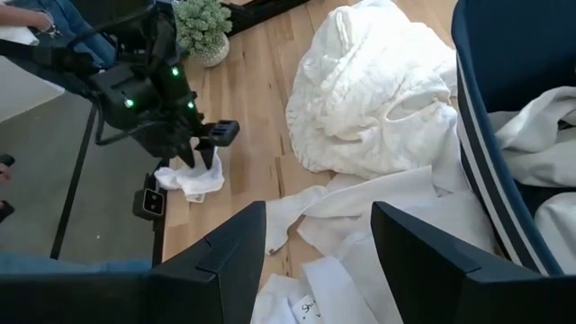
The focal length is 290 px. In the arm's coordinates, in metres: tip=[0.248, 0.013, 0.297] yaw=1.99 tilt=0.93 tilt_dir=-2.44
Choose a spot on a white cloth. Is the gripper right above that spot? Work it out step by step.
White cloth: at (538, 148)
Where the gripper would land: (385, 293)
Offset right in the picture ~ 0.160 m
Offset up in the picture ~ 0.105 m
Picture right, in the arm's axes = (cos(yaw), sin(yaw)) = (cos(1.99), sin(1.99)) = (-0.407, 0.913)
Picture up, in the arm's axes = (-sin(yaw), cos(yaw)) = (-0.913, -0.407)
Move = offset right * picture right + offset up * picture up = 0.160 * (-0.407, 0.913) + 0.105 * (-0.913, -0.407) = (-0.161, 0.103) m
Goal = tip + move = (0.248, 0.013) + (-0.161, 0.103) = (0.087, 0.116) m
Distance to move = sqrt((-0.161)**2 + 0.103**2) = 0.191 m
Lined up (within 0.02 m)? 0.191 >= 0.02, so no
